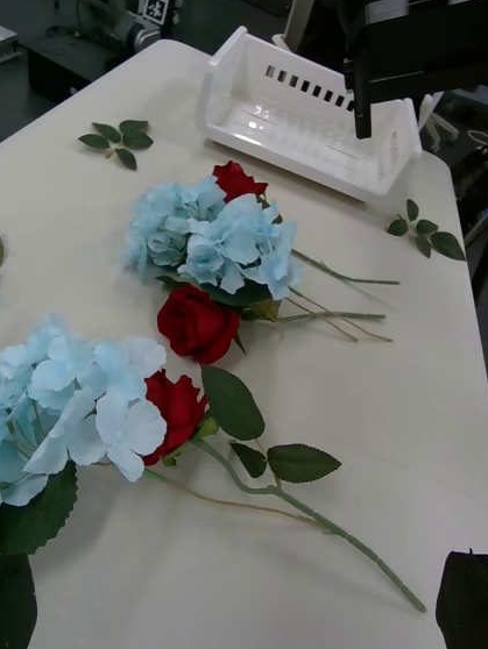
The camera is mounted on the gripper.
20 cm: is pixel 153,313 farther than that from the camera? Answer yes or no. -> yes
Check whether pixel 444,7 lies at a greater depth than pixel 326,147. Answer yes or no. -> no
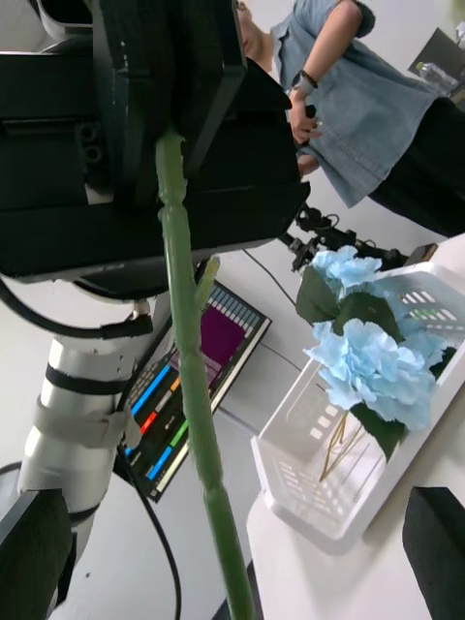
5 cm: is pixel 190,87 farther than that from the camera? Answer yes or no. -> yes
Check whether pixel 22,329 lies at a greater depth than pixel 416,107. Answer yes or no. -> yes
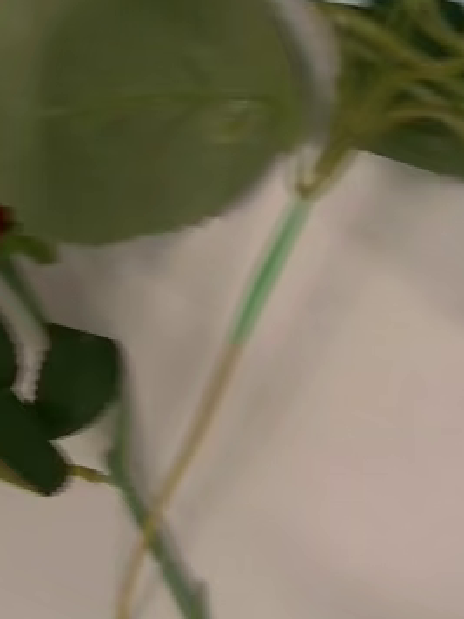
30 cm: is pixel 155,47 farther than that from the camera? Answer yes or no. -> no
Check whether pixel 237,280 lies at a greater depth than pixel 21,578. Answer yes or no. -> no
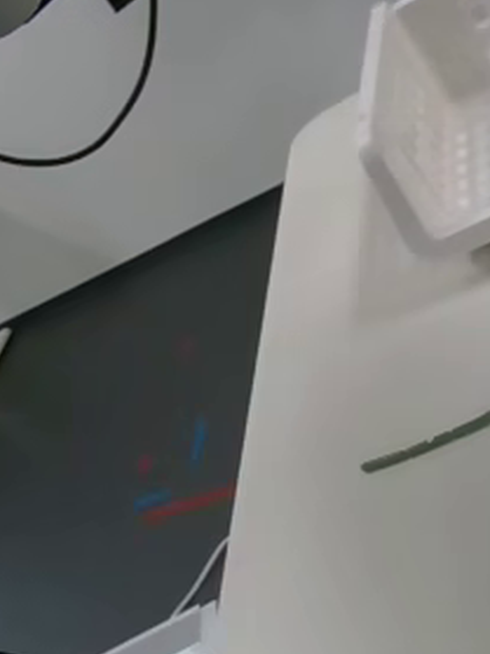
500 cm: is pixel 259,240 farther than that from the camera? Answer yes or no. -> no
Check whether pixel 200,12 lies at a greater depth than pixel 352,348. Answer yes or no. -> yes
